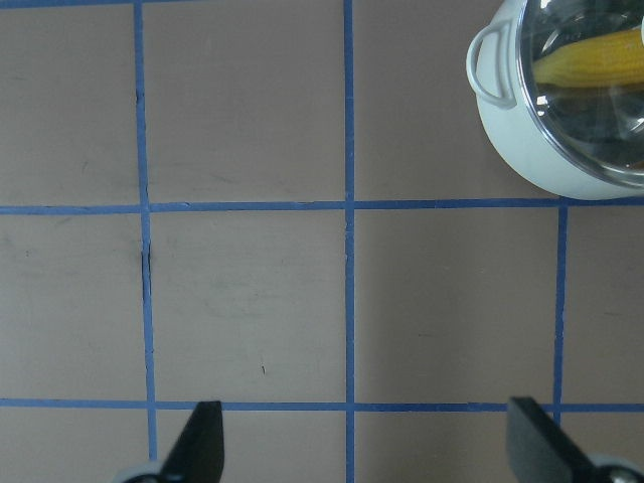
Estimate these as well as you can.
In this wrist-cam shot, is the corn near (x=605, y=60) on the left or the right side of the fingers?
right
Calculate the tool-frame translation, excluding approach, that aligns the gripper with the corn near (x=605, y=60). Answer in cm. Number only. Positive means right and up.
[24.4, 19.5]
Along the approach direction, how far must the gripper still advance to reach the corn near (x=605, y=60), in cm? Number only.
28.4
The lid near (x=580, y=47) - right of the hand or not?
yep
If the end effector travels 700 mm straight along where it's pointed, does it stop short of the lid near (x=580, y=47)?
nope
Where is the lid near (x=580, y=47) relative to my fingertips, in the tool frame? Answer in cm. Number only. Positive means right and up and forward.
[22.4, 20.9, 29.1]
